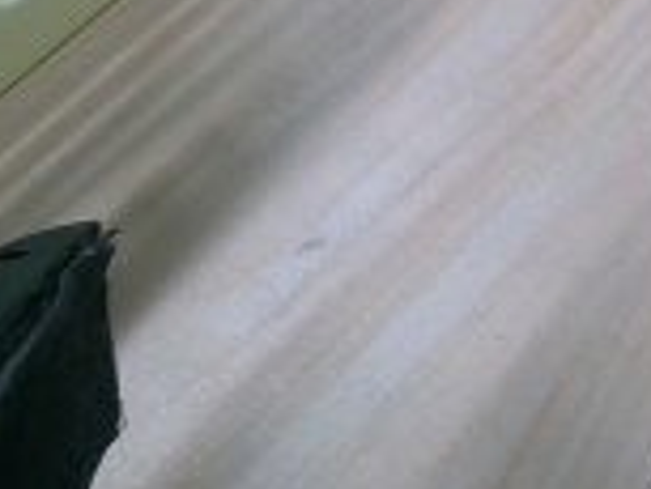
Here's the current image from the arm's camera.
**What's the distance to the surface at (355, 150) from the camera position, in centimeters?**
Maybe 14.7 cm.

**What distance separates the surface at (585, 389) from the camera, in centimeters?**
Close to 12.8 cm.

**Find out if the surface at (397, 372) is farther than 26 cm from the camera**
no

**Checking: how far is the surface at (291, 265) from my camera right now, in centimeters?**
13.7 cm from the camera.

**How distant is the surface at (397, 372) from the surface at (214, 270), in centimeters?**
About 3.1 cm.

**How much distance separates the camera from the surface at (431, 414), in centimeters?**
Looks like 12.7 cm.

